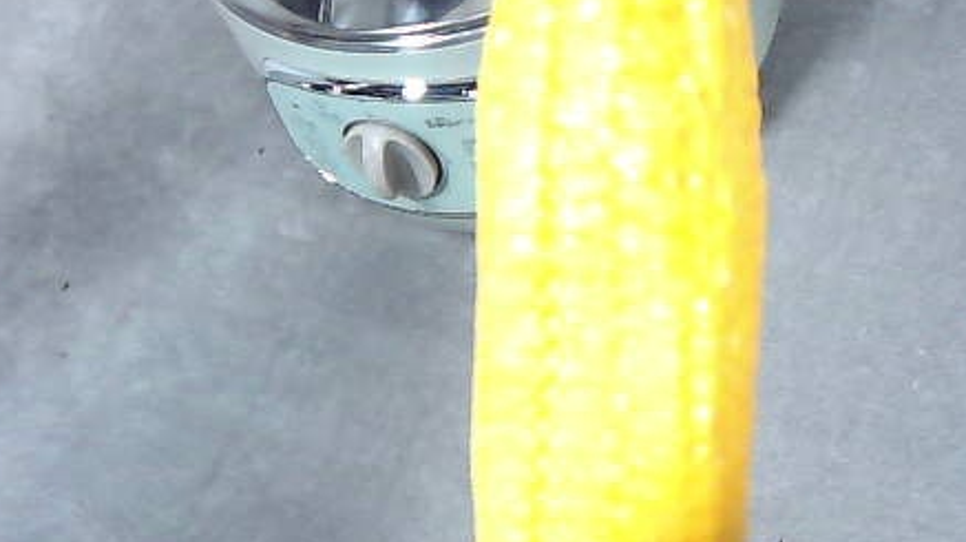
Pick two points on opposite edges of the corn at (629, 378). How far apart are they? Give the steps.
Actual size ~ 3.5 cm
Edge pixels: (474, 375), (755, 381)
Size in pixels = sqrt((755 - 474)**2 + (381 - 375)**2) = 281 px
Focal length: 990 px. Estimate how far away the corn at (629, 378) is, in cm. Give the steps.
Distance from the camera = focal length * actual size / size in pixels = 990 * 3.5 / 281 = 12.3 cm
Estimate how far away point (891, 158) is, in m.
0.45
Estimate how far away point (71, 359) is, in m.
0.49
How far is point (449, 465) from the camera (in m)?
0.43
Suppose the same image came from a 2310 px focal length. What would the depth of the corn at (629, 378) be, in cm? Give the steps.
Distance from the camera = focal length * actual size / size in pixels = 2310 * 3.5 / 281 = 28.8 cm
